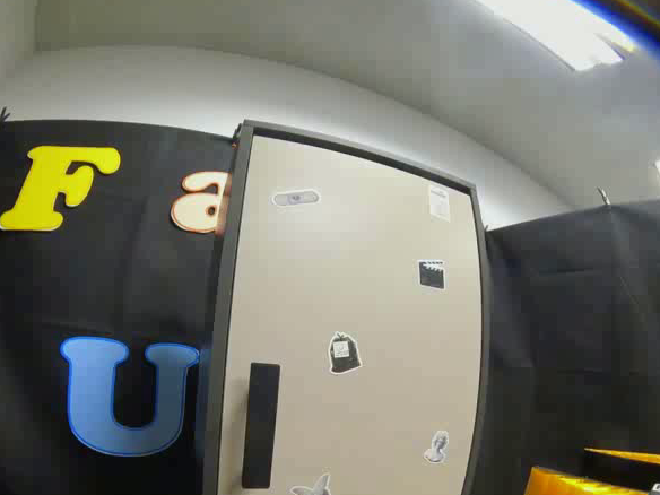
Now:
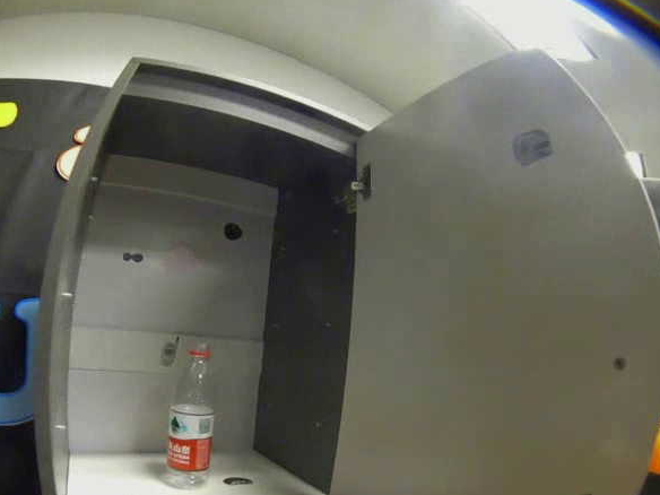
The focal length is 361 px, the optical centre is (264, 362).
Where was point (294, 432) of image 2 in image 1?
hidden
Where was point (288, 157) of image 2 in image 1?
hidden
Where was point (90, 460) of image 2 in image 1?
hidden
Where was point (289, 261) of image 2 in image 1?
hidden
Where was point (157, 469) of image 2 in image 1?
out of view
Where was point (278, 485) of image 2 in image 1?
out of view
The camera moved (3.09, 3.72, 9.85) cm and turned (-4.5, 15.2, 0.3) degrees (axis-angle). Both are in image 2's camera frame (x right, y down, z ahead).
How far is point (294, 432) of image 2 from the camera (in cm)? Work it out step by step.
In image 1: hidden, so can't triangulate
Estimated depth ≈ 57.9 cm
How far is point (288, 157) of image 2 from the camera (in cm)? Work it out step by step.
In image 1: hidden, so can't triangulate
Estimated depth ≈ 50.1 cm
